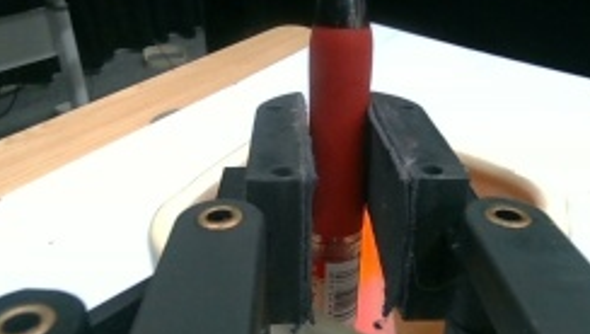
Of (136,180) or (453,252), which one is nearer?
(453,252)

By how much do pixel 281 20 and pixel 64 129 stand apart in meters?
1.03

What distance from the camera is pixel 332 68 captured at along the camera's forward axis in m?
0.10

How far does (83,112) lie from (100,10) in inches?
69.03

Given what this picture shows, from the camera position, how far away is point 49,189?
308 millimetres

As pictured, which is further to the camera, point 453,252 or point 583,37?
point 583,37

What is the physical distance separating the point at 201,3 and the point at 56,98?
80.5 centimetres

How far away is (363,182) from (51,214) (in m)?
0.23

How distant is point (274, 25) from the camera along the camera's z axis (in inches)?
53.90

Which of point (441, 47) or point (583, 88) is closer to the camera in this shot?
point (583, 88)

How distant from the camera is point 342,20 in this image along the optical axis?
100 mm

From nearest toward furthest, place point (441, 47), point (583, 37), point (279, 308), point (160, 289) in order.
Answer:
point (160, 289) < point (279, 308) < point (441, 47) < point (583, 37)

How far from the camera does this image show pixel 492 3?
0.96m

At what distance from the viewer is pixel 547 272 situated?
0.213 ft

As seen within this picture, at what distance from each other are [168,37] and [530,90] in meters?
2.06

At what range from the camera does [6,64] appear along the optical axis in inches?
61.19

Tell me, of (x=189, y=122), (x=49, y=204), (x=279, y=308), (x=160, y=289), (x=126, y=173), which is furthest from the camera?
(x=189, y=122)

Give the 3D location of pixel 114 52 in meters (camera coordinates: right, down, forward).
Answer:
(-0.716, -0.457, 2.111)

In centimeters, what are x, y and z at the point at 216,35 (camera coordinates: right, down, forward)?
(-20.7, -34.8, 139.8)

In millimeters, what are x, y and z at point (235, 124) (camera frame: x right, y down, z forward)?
(-42, -30, 377)

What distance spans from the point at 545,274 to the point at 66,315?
0.06 m

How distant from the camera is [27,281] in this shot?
0.804 ft

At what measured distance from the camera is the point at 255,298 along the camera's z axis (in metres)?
0.06
